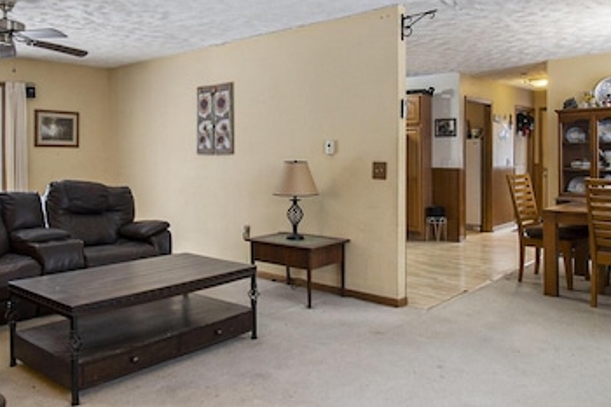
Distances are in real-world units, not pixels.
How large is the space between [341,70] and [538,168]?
19.7 feet

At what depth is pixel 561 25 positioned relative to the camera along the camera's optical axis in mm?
4925

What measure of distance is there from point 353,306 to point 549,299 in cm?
161

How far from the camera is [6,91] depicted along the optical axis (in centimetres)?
623

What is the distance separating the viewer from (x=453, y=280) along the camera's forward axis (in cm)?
530

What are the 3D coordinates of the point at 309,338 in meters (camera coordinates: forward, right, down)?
(3.64, 0.03, 0.88)

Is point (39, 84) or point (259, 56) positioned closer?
point (259, 56)

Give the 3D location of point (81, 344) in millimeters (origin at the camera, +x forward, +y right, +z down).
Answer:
(2916, -1185, 742)

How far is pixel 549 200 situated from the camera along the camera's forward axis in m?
6.82

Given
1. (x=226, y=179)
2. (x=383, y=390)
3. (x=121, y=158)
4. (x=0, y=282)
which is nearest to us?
(x=383, y=390)

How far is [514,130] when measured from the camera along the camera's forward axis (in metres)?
8.91

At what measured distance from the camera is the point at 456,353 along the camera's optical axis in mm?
3366

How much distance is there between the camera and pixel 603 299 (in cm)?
454

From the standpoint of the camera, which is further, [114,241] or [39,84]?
[39,84]

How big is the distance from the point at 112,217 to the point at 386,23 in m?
3.02

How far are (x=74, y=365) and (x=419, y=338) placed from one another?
83.3 inches

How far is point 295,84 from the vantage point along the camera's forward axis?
16.4 ft

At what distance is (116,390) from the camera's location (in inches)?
112

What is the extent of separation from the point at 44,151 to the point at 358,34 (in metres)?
4.29

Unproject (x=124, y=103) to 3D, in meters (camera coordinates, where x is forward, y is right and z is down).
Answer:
(7.06, -2.34, -1.29)

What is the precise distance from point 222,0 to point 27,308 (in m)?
2.65

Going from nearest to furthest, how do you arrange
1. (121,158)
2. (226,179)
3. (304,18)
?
(304,18), (226,179), (121,158)

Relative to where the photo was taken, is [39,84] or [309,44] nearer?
[309,44]
